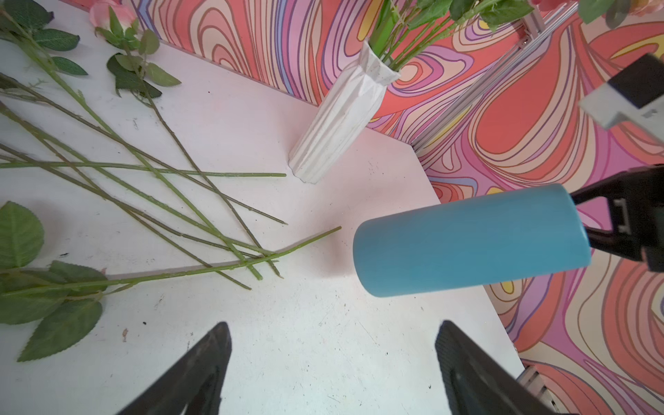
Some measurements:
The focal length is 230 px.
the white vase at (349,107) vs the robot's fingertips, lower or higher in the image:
higher
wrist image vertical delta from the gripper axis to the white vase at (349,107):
up by 2.0 in
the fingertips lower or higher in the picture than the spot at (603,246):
lower
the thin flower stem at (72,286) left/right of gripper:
left
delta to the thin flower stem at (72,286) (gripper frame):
left by 9.0 in, then down by 2.5 in, then forward by 3.5 in
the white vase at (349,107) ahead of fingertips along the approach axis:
12.2 in
